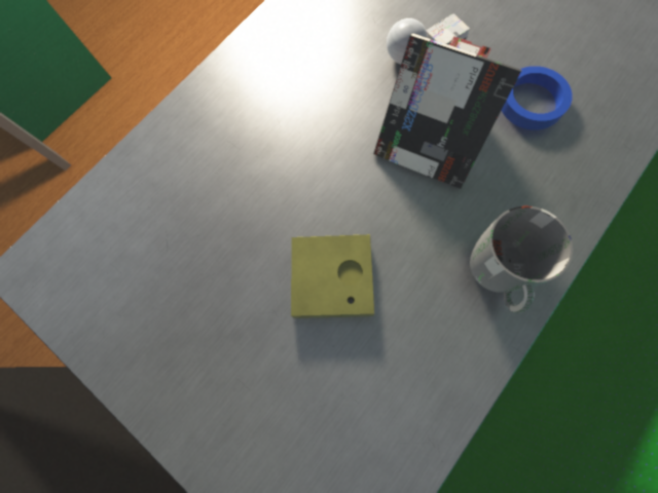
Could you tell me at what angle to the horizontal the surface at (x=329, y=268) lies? 0°.
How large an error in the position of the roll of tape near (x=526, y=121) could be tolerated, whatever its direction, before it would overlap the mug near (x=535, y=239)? 0.189 metres.
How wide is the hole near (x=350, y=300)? 0.010 metres.
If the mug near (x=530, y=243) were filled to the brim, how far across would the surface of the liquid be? 0.088 metres.
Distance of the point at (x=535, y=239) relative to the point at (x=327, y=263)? 0.278 metres.
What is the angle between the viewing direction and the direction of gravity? 17°.
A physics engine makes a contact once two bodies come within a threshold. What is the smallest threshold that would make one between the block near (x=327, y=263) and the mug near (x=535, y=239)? 0.136 metres.
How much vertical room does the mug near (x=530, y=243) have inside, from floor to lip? 0.102 metres.
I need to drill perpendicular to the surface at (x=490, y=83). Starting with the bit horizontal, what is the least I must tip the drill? 34°.
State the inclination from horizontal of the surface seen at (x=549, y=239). 88°.
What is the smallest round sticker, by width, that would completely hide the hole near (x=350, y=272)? 0.035 metres.
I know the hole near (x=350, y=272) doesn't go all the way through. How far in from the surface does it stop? 0.006 metres.
